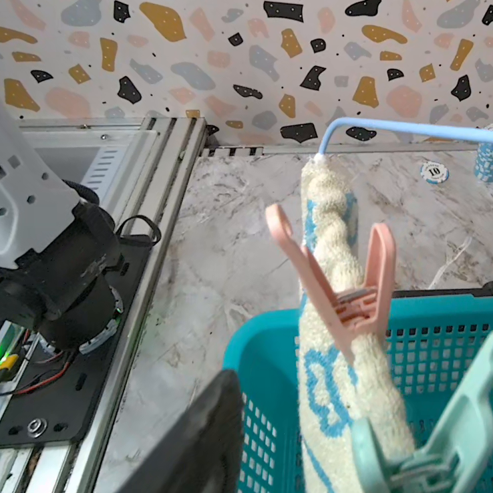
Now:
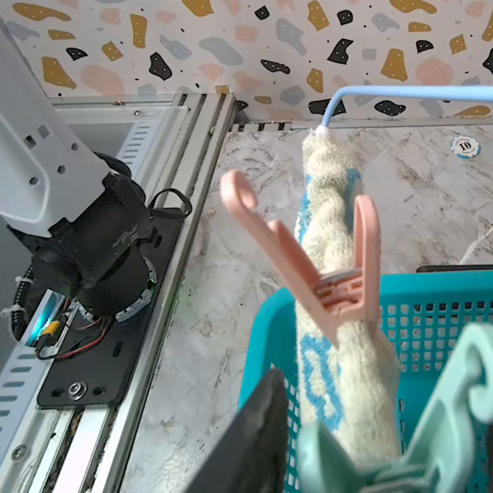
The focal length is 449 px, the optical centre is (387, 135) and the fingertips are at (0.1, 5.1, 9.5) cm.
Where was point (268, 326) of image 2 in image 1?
[241, 354]
